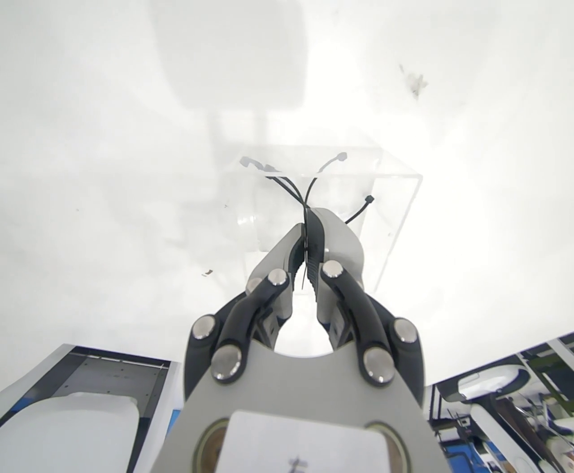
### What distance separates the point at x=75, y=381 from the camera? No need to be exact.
0.44 metres.

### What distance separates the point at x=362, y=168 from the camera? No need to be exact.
0.14 metres.

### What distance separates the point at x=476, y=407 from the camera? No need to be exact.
1.77 metres.

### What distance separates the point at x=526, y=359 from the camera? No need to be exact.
1.71 metres.

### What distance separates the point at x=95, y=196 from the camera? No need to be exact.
0.13 metres.

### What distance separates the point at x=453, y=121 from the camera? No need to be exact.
0.12 metres.

